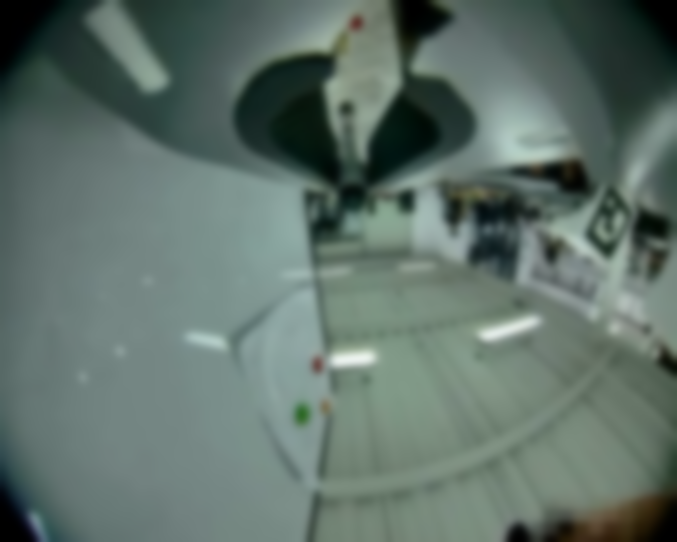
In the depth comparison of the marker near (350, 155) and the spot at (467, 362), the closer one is the marker near (350, 155).
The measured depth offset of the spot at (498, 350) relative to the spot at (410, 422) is 0.52 meters.
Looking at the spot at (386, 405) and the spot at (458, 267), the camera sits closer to the spot at (386, 405).
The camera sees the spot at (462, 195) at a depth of 3.37 meters.
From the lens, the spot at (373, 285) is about 4.09 meters away.
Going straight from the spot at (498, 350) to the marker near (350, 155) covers 2.86 meters.
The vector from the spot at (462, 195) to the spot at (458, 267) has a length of 1.74 meters.
